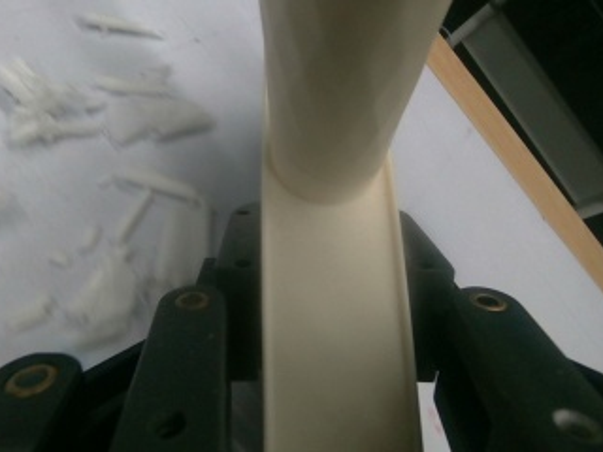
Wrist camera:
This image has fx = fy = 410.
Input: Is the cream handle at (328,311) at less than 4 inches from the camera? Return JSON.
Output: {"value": true}
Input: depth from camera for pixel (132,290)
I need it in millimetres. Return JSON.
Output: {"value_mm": 123}
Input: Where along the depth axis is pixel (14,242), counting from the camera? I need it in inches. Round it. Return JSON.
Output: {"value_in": 4}
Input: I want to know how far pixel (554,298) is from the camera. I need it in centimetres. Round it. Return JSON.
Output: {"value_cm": 26}
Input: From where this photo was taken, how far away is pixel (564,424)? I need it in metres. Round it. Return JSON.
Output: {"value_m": 0.05}
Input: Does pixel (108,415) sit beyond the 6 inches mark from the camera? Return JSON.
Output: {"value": false}
